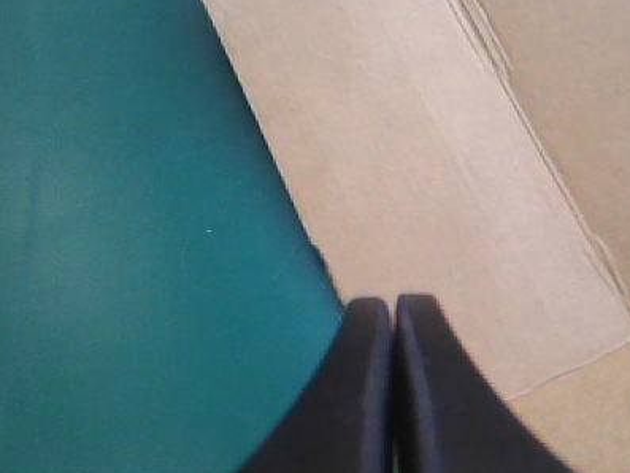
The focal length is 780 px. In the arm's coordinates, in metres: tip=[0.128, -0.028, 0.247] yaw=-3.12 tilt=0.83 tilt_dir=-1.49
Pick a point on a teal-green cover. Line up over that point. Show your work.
Teal-green cover: pixel (46, 205)
Going straight down, the gripper lands at: (435, 466)
Error right in the image ≈ -0.171 m
Error up in the image ≈ 0.118 m
Image right, in the arm's axes = (cos(yaw), sin(yaw)) = (cos(-3.12), sin(-3.12)) = (-1.000, -0.022)
Image up, in the arm's axes = (-sin(yaw), cos(yaw)) = (0.022, -1.000)
Move = error right * image right + error up * image up = -0.171 * (-1.000, -0.022) + 0.118 * (0.022, -1.000) = (0.174, -0.114) m
Goal = tip + move = (0.128, -0.028) + (0.174, -0.114) = (0.302, -0.142) m
Distance to move = sqrt(0.174^2 + (-0.114)^2) = 0.208 m
Lined up before moving (within 0.02 m)? 0.208 >= 0.02, so no
